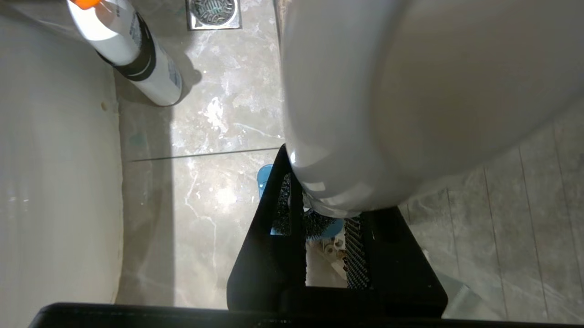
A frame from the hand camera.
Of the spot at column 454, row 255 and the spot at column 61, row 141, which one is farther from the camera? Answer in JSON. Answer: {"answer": "spot at column 454, row 255"}
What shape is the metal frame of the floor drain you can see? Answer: The drain's metal frame is square.
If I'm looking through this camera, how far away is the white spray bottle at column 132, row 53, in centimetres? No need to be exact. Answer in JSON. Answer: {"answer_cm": 34}
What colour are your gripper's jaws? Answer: Black.
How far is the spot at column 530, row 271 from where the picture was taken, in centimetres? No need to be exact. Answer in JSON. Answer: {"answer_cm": 54}
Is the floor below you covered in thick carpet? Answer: No, the floor is covered in smooth tiles with a marbled look.
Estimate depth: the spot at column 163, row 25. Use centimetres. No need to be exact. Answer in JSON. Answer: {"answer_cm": 54}
